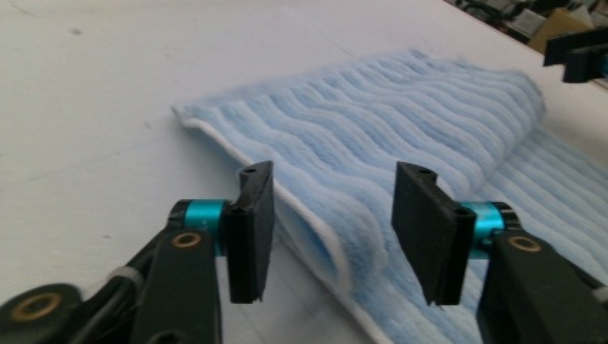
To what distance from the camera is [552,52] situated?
0.256 meters

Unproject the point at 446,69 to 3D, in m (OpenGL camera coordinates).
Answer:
(0.127, 0.091, -0.276)

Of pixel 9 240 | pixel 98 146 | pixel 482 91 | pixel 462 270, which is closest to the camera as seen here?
pixel 462 270

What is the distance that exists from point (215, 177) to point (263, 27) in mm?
179

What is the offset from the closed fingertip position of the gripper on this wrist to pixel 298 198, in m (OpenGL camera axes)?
(-0.012, -0.002, -0.003)

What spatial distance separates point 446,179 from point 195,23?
0.221 m

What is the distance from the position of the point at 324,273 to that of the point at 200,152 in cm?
8.8

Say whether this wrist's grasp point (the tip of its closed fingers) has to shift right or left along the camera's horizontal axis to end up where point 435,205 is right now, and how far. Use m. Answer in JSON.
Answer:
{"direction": "right", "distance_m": 0.023}

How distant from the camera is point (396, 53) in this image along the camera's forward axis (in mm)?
291

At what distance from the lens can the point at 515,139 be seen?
0.223m

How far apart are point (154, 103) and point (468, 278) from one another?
184 mm

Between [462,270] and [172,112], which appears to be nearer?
[462,270]

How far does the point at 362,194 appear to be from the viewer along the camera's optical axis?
13.3 centimetres

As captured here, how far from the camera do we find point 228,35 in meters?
0.251

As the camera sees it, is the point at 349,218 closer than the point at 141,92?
Yes

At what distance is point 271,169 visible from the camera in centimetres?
9.9

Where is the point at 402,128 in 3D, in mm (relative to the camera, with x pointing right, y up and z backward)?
(61, 27, -194)

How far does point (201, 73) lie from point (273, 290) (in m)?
0.151

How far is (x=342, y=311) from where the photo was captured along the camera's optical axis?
0.405ft

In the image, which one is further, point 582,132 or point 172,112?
point 582,132

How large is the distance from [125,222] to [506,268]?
0.426 ft

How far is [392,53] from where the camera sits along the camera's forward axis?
0.954 ft

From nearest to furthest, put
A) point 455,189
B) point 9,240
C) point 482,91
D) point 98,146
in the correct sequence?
1. point 9,240
2. point 98,146
3. point 455,189
4. point 482,91

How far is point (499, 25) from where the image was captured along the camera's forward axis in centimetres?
293.6

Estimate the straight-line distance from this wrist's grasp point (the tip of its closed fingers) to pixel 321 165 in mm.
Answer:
45

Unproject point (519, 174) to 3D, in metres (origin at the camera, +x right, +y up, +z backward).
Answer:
(0.154, -0.001, -0.221)

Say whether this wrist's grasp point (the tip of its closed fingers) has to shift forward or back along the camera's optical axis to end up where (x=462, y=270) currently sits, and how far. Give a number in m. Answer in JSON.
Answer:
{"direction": "back", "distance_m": 0.041}
